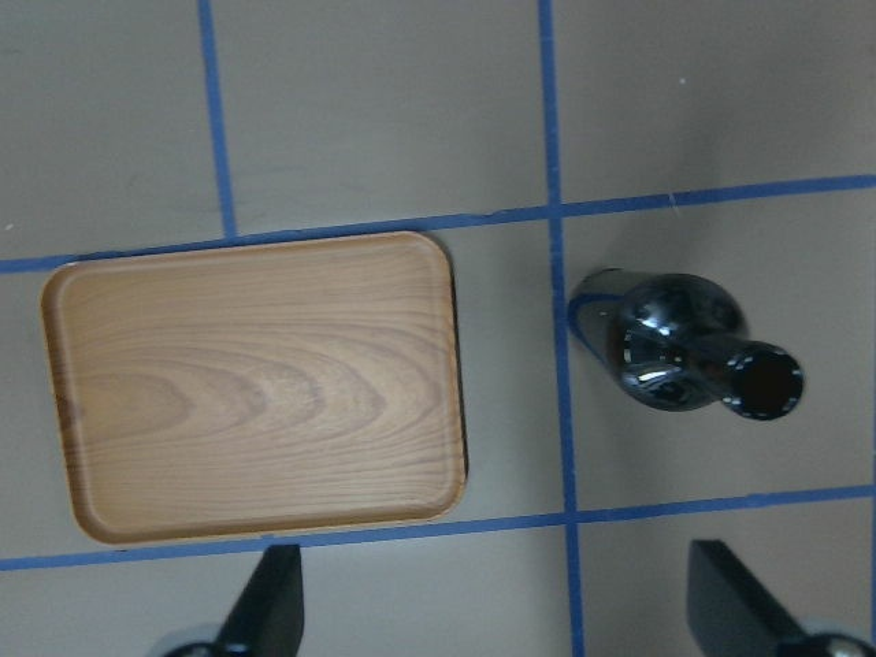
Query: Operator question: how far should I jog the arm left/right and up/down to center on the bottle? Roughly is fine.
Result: right by 4 inches; up by 2 inches
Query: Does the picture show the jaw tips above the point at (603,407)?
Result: no
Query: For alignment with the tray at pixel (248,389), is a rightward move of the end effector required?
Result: no
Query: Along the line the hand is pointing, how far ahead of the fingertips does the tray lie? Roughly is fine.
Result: 13 inches
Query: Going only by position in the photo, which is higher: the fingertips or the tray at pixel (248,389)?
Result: the tray at pixel (248,389)
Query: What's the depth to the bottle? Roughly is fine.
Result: 12 inches
